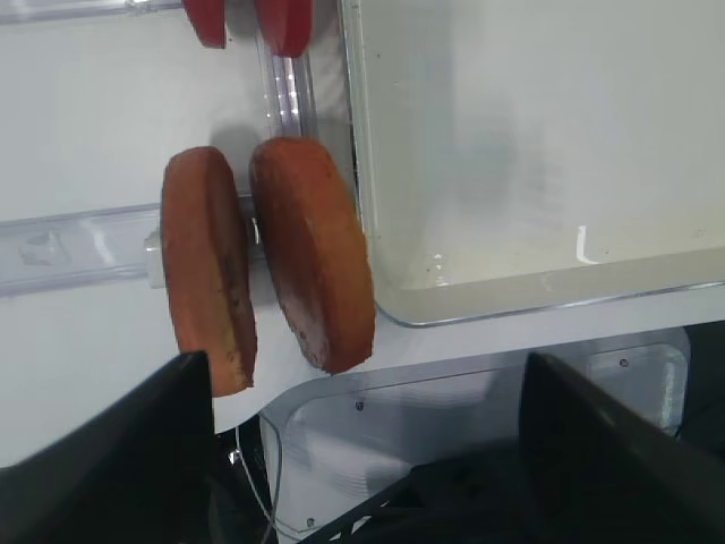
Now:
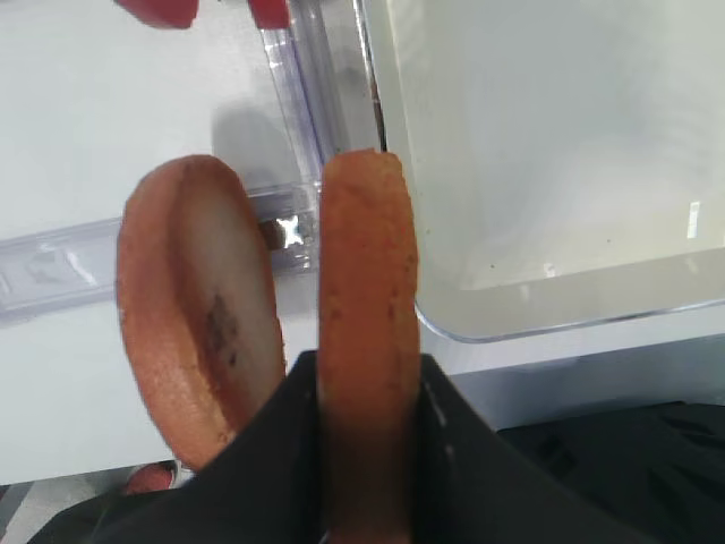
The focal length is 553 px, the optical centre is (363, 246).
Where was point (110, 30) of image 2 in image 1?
[137, 50]
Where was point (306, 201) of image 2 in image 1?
hidden
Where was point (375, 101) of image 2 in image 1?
[345, 128]
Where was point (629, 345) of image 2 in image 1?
[530, 345]
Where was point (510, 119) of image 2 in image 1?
[445, 151]
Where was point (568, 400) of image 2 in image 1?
[476, 436]
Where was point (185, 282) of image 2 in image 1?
[214, 228]
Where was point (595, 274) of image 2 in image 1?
[505, 281]
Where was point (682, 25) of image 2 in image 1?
[566, 94]
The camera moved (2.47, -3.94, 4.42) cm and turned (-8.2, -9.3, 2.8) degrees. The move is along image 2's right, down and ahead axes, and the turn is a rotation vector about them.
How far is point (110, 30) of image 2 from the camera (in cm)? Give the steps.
Same point in image 1: (137, 50)
Lens distortion: small
With the camera's turn undone = (137, 50) rotated by (8.2, 9.3, -2.8) degrees = (215, -21)
Parallax in x = 215 - 110 = 105 px
Pixels from centre = 215 - 363 = -148 px
Depth = (focal length * move right - pixels from centre * move ahead) / parallax = (553 * 2.47 - (-148) * 4.42) / 105 = (1365.91 - (-654.16)) / 105 = 2020.07 / 105 = 19.2 cm
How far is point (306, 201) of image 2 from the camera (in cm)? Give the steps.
Same point in image 1: hidden, so can't triangulate
Depth by eye: about 22.0 cm
